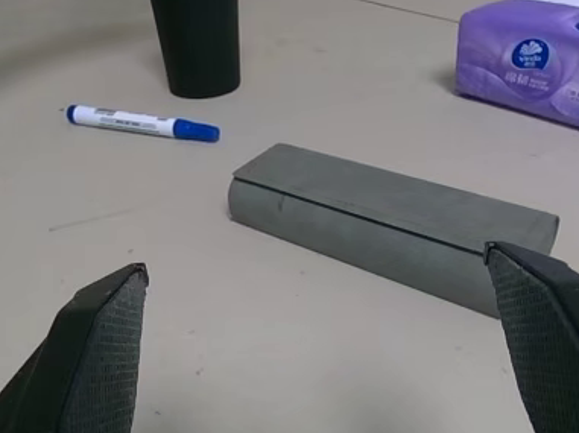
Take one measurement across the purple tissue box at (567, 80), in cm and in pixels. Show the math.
Real span ≈ 7.8 cm
Edge pixels: (564, 122), (574, 7)
Apparent span = √((574 - 564)² + (122 - 7)²) = 115 px
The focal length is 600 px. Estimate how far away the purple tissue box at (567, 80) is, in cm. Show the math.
Depth = focal length × real span / apparent span = 600 × 7.8 / 115 = 40.7 cm
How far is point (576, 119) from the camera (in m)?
0.402
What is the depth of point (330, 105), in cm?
46.9
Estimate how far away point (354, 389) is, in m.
0.232
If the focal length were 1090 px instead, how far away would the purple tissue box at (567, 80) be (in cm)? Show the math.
Depth = focal length × real span / apparent span = 1090 × 7.8 / 115 = 73.9 cm
